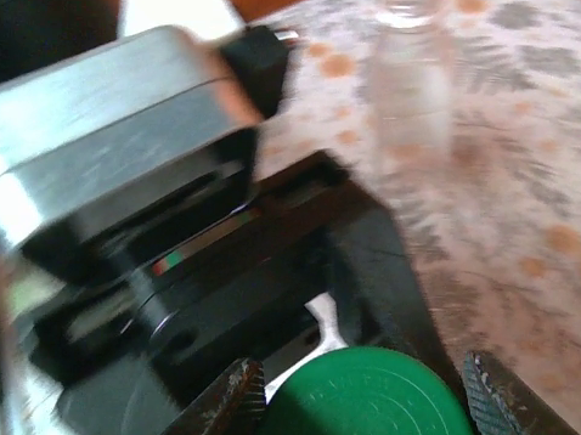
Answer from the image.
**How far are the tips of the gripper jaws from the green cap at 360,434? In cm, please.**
1.4cm

